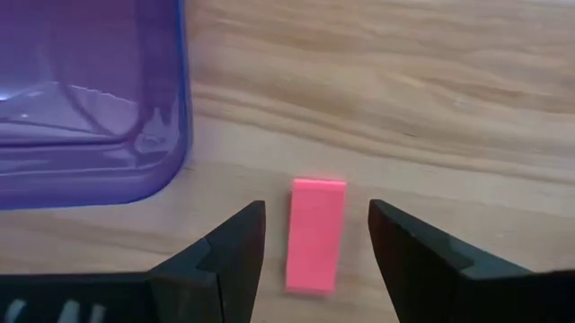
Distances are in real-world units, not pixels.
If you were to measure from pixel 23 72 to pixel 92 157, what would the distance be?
0.041 metres

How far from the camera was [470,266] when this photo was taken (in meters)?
0.060

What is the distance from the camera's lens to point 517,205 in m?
0.111

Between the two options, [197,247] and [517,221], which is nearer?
[197,247]

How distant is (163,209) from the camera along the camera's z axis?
0.120 meters

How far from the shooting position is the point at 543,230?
0.112 metres

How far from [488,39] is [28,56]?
0.173 m

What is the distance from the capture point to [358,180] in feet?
0.373

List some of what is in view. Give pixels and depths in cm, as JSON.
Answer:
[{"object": "small pink eraser", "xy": [316, 236], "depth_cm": 11.5}]

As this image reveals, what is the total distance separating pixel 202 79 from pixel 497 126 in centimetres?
11.2

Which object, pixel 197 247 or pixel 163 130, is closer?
pixel 197 247

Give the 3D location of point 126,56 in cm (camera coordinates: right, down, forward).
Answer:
(-6.4, -4.0, 11.0)

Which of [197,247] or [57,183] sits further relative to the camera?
[57,183]

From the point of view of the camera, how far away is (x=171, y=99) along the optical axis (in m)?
0.112

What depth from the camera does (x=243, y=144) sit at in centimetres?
11.4

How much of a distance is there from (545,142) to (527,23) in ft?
0.143

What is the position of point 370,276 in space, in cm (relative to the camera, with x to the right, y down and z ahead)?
(3.2, 4.8, 11.9)

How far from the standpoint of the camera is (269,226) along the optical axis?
0.389ft
